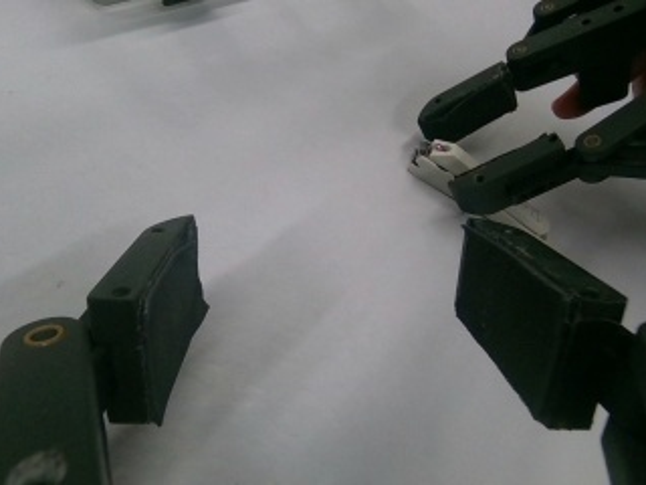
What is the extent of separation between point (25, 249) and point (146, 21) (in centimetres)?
10.7

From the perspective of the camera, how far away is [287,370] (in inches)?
4.82

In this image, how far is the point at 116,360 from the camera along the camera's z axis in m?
0.068

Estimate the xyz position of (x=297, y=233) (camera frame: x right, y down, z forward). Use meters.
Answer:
(-0.009, -0.003, 0.147)

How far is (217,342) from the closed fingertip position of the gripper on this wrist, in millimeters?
36

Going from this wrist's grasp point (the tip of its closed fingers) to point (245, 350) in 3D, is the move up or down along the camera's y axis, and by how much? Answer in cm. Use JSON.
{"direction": "down", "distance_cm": 2.3}

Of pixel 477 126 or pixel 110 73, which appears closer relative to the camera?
pixel 110 73

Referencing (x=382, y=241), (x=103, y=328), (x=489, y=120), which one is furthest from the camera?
(x=489, y=120)

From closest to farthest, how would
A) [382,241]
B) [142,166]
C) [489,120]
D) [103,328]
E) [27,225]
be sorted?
[103,328] → [27,225] → [142,166] → [382,241] → [489,120]

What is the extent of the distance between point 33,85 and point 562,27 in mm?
199

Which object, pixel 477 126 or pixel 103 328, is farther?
pixel 477 126

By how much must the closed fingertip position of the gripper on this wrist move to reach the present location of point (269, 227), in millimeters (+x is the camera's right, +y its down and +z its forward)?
(-18, -11, 30)

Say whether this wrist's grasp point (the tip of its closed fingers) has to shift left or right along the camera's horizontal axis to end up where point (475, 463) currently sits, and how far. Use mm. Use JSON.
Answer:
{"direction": "right", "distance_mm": 45}

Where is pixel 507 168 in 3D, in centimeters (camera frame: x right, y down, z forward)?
(6.6, -2.7, 16.4)

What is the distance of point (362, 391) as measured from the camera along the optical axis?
0.129 meters

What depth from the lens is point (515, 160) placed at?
0.164 m

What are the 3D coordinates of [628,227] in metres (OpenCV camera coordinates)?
(0.160, -0.008, 0.245)

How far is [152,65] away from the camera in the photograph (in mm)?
156

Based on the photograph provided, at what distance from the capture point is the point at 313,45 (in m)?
0.205

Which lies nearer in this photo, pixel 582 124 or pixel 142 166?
pixel 142 166

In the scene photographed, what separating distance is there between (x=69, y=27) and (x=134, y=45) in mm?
22

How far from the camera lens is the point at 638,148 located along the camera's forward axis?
0.153 meters

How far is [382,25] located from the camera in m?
0.243

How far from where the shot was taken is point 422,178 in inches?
7.42

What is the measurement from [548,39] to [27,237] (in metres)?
0.202

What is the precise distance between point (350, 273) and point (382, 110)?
0.091 meters

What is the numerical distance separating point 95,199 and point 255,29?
0.376ft
